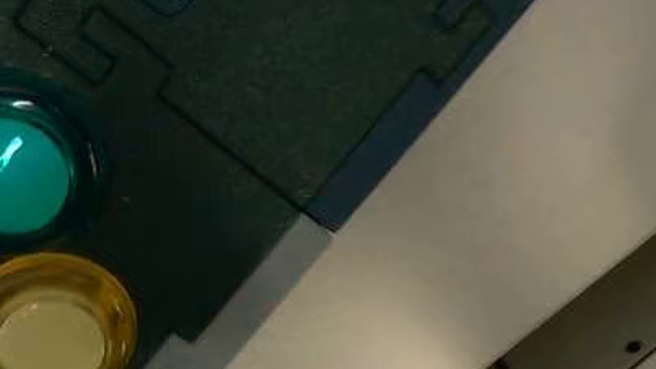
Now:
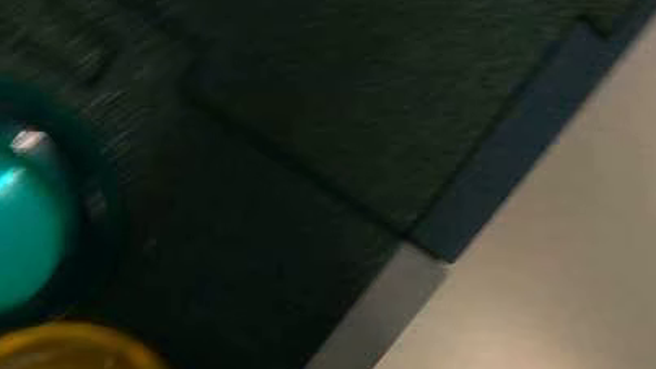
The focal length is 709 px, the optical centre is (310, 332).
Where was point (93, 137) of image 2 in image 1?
moved
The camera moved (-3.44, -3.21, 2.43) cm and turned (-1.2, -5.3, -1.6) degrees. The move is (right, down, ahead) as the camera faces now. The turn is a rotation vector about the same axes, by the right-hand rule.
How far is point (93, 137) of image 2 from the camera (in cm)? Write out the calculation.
Same point in image 1: it moved, so can't triangulate
Estimated depth ≈ 9.0 cm
